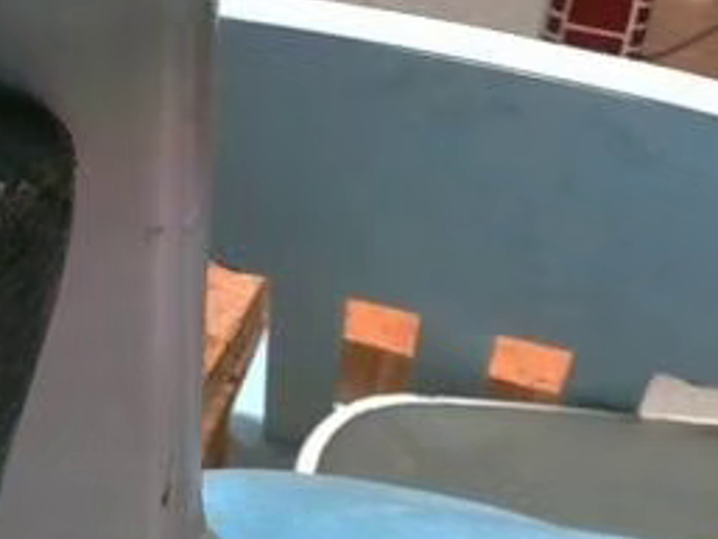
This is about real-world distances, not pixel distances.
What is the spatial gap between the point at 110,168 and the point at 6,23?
16 mm

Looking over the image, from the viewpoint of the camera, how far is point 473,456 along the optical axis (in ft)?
2.04

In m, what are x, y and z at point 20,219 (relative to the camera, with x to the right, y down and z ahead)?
(-0.025, -0.004, 0.083)

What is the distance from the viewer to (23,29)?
0.09 metres

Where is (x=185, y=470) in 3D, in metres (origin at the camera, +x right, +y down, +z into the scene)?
(-0.021, 0.024, 0.142)

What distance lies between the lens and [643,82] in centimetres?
51.9

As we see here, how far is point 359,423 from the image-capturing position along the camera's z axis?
24.97 inches

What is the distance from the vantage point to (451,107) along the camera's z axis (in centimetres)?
53.8

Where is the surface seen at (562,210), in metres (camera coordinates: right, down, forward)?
(0.101, -0.030, 0.567)

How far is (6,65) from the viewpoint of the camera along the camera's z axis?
0.10 meters

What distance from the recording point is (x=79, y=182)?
102 millimetres

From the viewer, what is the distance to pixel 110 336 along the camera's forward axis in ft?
0.38

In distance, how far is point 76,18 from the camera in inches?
3.69
